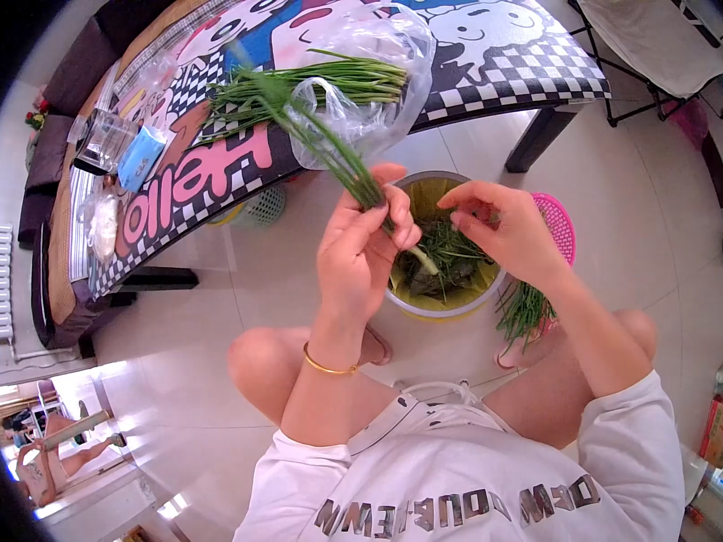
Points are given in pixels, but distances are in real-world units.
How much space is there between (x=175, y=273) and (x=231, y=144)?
29.71 inches

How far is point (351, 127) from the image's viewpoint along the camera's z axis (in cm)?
29.9

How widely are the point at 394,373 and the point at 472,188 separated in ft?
2.018

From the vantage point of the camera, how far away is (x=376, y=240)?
253mm

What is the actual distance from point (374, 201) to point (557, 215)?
0.674 meters

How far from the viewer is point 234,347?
0.337 m

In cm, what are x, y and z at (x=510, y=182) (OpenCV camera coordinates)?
(44.4, -27.4, 72.7)

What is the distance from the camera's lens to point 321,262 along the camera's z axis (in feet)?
0.740

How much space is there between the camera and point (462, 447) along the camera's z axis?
0.906 feet

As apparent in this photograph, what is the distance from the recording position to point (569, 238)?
0.613m

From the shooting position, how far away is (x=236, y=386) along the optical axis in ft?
1.044

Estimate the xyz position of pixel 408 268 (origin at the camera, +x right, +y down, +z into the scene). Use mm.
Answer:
(107, -6, 629)

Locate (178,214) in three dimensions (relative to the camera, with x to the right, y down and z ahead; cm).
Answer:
(-32.3, -9.9, 40.4)

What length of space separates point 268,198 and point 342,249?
1.976ft

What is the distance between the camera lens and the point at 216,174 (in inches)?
15.25

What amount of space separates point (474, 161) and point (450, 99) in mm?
1054

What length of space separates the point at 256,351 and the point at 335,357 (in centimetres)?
12.7

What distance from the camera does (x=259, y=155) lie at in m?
0.371
